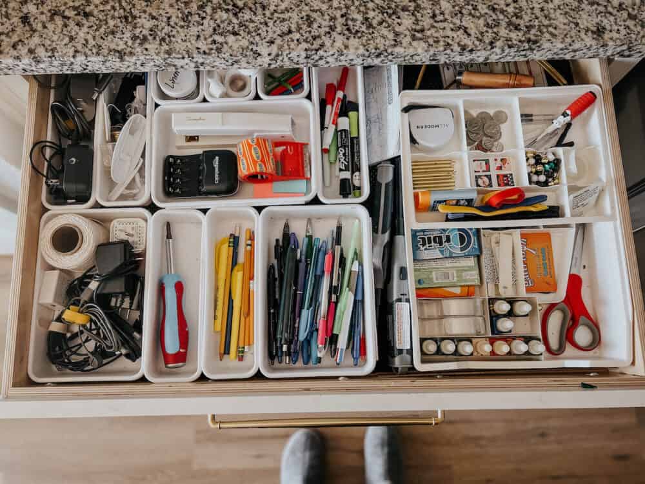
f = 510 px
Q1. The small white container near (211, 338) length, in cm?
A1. 18.7 cm

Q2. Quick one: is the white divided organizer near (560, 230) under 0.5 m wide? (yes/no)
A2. Yes

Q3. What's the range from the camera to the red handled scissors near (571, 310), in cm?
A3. 55.0 cm

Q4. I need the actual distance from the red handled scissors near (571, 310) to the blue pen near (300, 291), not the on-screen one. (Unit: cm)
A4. 29.3 cm

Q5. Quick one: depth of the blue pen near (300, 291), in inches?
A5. 22.1 in

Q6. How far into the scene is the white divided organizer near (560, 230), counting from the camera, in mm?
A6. 551 mm

